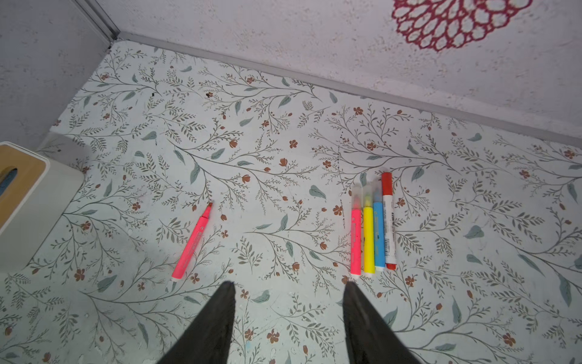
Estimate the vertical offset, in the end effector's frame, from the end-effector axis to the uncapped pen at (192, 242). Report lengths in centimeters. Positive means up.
-14.9
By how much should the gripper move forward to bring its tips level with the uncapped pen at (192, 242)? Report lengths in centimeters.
18.8
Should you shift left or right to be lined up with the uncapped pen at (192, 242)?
left
